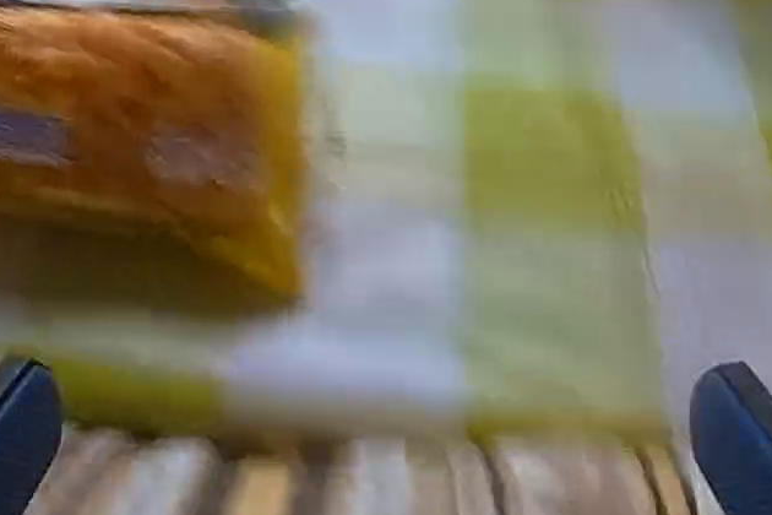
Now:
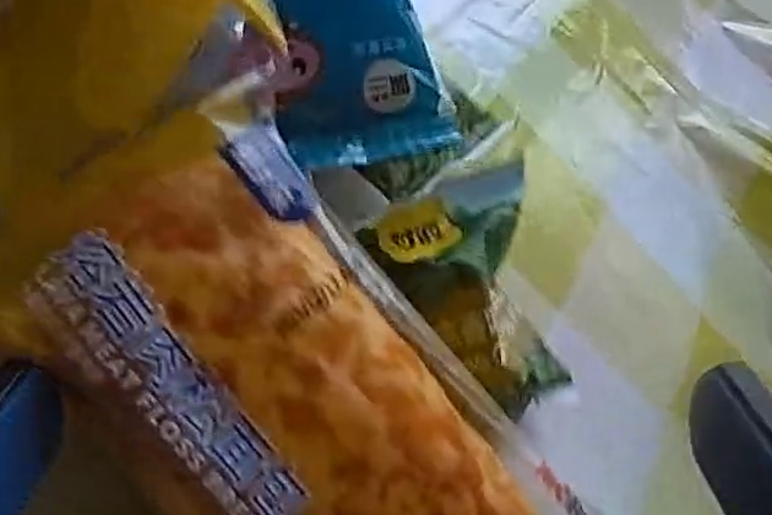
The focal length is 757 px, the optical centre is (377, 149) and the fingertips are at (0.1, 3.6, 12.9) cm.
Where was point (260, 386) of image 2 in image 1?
[5, 90]
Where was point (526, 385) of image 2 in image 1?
out of view
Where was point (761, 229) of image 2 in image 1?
out of view
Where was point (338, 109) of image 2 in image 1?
out of view
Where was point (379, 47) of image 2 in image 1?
out of view
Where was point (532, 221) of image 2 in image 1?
out of view
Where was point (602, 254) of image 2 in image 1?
out of view
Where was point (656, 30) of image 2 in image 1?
out of view
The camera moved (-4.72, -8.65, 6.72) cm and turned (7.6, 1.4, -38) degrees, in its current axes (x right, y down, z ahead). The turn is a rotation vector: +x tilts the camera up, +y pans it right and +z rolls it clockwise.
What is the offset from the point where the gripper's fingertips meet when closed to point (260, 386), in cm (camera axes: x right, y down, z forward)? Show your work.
Same point in image 1: (5, 90)
Lens distortion: too large to triangulate
Depth by eye ~ 10.5 cm
Right of the camera = (x - centre x) * depth / focal length = (260 - 377) * 10.5 / 757 = -1.6 cm
Down from the camera = (y - centre y) * depth / focal length = (386 - 149) * 10.5 / 757 = 3.3 cm
Offset = (right, down, depth) - fingertips = (-1.6, 3.3, 10.5) - (0.1, 3.6, 12.9) = (-1.7, -0.3, -2.4) cm
Between the fingers? yes
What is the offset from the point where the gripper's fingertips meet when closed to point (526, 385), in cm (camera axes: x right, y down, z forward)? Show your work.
Same point in image 1: out of view, so can't triangulate
Depth by eye ~ 16.4 cm
Right of the camera ~ 3.4 cm
Down from the camera ~ 5.4 cm
Offset = (right, down, depth) - fingertips = (3.4, 5.4, 16.4) - (0.1, 3.6, 12.9) = (3.3, 1.8, 3.5) cm
Between the fingers? no
